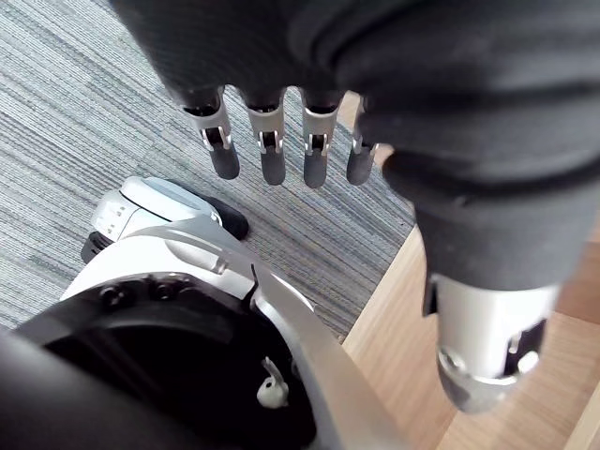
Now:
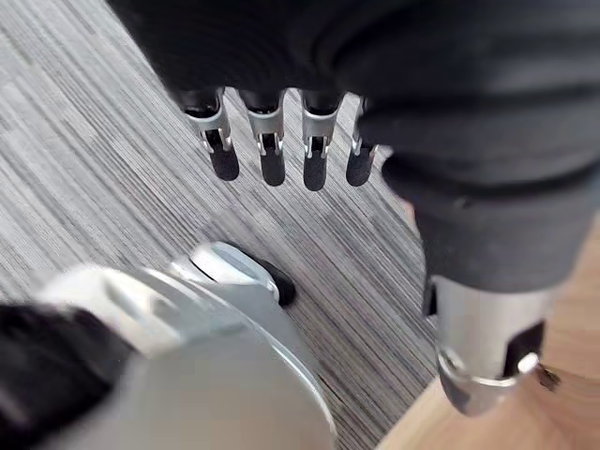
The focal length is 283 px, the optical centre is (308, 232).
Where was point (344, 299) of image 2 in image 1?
[299, 216]
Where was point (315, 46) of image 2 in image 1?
on the gripper
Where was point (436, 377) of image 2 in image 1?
[391, 263]
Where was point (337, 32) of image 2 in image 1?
on the gripper
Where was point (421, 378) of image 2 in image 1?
[378, 267]
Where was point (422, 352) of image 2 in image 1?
[376, 245]
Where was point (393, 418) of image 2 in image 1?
[360, 304]
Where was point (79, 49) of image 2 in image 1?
out of view
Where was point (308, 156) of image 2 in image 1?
on the gripper
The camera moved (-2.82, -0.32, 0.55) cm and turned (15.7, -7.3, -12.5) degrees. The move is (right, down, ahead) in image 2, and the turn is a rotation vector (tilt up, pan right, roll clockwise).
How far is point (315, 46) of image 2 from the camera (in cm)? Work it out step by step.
Match in image 1: it moves with the camera, so can't triangulate
Estimated depth ≈ 5.5 cm
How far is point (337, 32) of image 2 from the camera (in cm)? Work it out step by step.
Match in image 1: it moves with the camera, so can't triangulate
Estimated depth ≈ 4.9 cm
